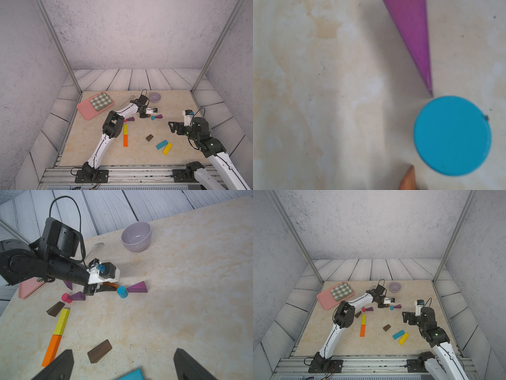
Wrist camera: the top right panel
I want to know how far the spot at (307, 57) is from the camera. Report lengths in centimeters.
That's 12.4 cm.

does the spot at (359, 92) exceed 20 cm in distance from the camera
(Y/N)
N

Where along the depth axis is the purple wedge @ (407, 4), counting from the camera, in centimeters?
Maybe 7.8 cm.

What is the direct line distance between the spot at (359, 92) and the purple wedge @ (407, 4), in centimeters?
Roughly 5.3 cm in a straight line.

